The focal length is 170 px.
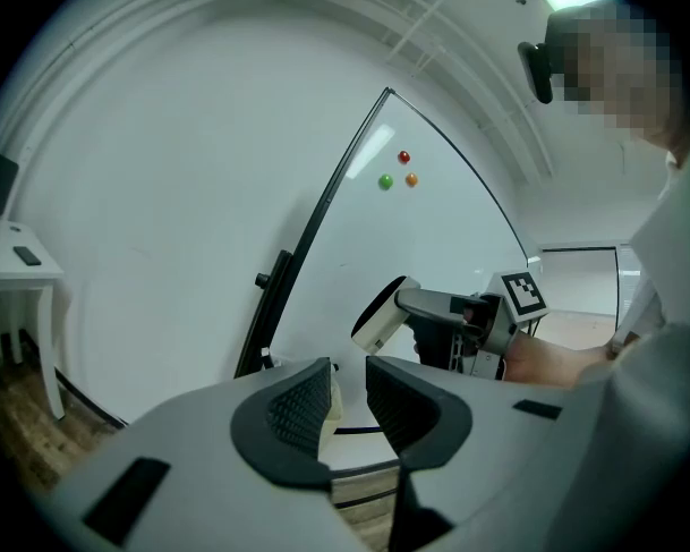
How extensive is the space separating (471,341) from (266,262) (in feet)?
0.983

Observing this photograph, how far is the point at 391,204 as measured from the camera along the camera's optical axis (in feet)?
1.110

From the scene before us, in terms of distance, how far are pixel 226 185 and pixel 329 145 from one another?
20.2 cm

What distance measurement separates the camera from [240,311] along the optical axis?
0.236 meters

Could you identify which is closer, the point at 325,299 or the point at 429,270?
the point at 325,299

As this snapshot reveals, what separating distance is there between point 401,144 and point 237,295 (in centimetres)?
48.3

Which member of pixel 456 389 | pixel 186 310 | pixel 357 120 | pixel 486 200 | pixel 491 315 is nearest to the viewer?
pixel 456 389

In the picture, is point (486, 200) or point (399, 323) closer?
point (399, 323)

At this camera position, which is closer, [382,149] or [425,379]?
[425,379]

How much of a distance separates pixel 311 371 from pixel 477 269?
59.2 cm

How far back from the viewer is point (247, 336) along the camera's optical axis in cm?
23.3

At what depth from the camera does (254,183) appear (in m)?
0.239

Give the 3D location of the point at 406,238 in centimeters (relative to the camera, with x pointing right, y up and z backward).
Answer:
(13.1, 8.1, -35.3)

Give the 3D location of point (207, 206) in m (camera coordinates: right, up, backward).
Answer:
(-0.212, 0.108, -0.214)

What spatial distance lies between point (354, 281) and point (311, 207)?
149mm

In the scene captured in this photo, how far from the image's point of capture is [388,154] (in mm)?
337

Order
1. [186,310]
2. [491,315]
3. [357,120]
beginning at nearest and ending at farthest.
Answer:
[491,315] → [186,310] → [357,120]

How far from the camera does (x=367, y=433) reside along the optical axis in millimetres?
336

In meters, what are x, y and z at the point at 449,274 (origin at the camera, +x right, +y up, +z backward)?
(0.274, 0.004, -0.410)

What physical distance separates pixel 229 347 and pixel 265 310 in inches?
3.46

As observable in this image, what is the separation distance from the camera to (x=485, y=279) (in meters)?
0.497

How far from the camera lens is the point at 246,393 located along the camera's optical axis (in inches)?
2.38

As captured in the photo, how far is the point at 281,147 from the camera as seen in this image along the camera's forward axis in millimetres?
253
